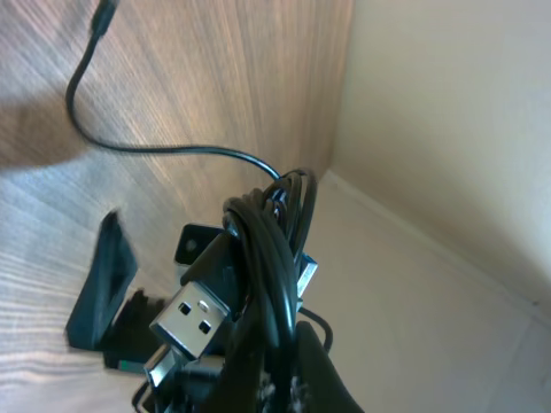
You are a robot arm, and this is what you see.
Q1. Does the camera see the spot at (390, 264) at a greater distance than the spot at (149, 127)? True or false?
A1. true

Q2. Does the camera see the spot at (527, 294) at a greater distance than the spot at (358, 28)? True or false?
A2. true

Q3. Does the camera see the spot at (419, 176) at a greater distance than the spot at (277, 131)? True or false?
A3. true

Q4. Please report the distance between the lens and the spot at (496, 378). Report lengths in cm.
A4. Roughly 88.2 cm.

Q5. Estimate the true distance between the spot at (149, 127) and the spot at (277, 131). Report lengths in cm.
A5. It comes to 27.6 cm.

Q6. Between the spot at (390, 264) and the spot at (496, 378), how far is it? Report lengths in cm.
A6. Around 36.3 cm.

